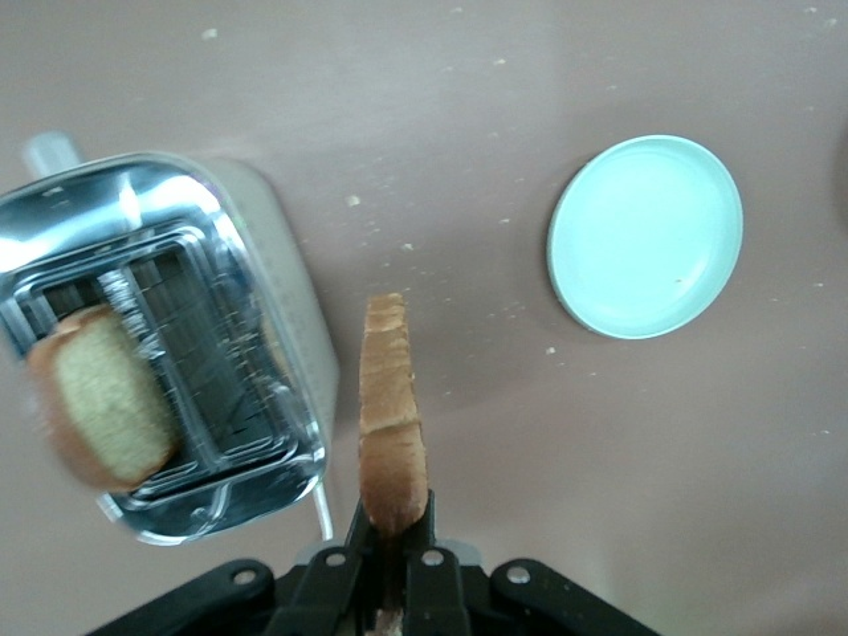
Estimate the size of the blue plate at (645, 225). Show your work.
True size ≈ 19.8 cm
Edges: (645, 137), (645, 337)
Apparent size = 337 − 137 = 200 px
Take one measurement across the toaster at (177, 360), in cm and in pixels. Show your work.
True size ≈ 24.4 cm
Edges: (102, 159), (238, 525)
Apparent size = √((238 − 102)² + (525 − 159)²) = 390 px
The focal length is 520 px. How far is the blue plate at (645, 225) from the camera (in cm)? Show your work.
Depth = focal length × true size ÷ apparent size = 520 × 19.8 ÷ 200 = 51.5 cm
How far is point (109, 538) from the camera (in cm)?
53.9
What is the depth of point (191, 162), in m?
0.299
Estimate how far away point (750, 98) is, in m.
0.496
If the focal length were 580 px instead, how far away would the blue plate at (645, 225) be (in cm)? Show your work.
Depth = focal length × true size ÷ apparent size = 580 × 19.8 ÷ 200 = 57.4 cm
